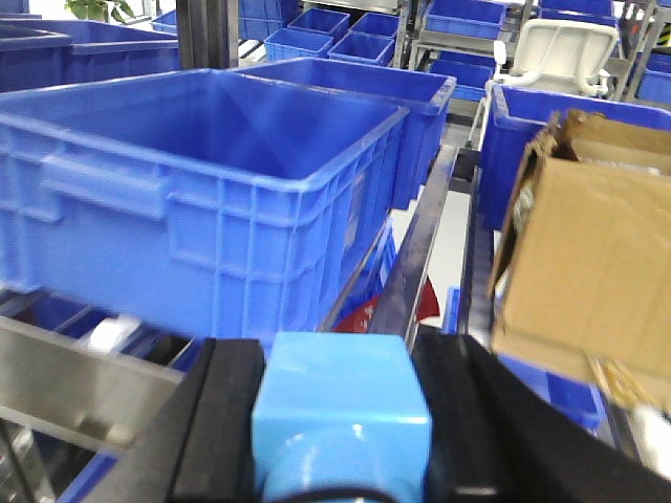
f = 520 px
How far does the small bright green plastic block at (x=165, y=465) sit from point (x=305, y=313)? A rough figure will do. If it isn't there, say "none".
none
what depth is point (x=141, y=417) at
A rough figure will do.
~410 mm
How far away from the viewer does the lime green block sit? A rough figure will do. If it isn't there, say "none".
none
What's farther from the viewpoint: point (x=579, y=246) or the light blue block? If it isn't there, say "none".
Point (x=579, y=246)
